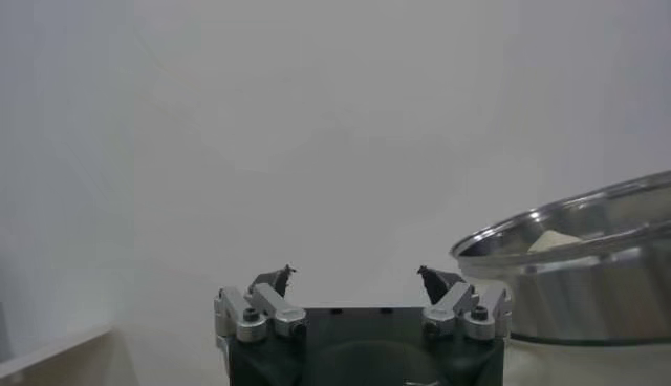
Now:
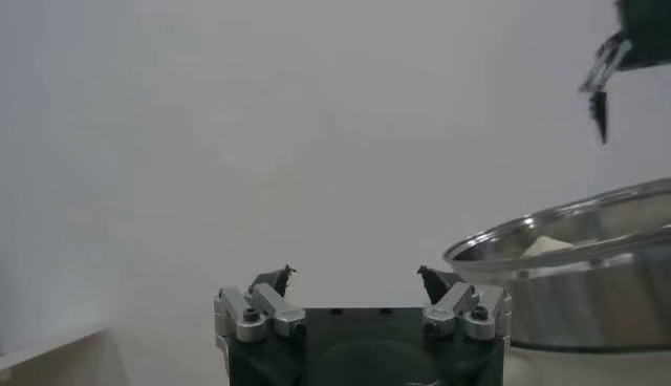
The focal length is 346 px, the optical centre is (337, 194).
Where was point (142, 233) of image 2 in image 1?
[148, 234]
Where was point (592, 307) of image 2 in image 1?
[600, 301]
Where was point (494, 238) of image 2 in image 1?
[500, 233]
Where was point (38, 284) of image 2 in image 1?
[47, 286]
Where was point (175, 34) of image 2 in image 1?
[177, 35]
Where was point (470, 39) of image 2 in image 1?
[472, 34]
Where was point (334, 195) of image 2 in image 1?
[339, 193]
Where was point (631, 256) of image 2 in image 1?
[639, 250]
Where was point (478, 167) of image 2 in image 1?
[482, 162]
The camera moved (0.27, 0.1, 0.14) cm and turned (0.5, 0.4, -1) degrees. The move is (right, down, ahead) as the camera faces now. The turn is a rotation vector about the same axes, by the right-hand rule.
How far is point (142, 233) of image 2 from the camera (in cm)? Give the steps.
Match in image 1: (148, 234)
Lens distortion: small
With the camera's turn undone = (148, 234) rotated by (-0.5, -0.4, 1) degrees = (144, 234)
Parallax in x = 144 − 142 = 2 px, too small to triangulate
Estimated depth ≈ 62.4 cm
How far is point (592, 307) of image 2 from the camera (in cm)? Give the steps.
Match in image 1: (600, 301)
Lens distortion: small
With the camera's turn undone = (600, 301) rotated by (-0.5, -0.4, 1) degrees = (595, 308)
Parallax in x = 595 − 592 = 3 px, too small to triangulate
Estimated depth ≈ 23.0 cm
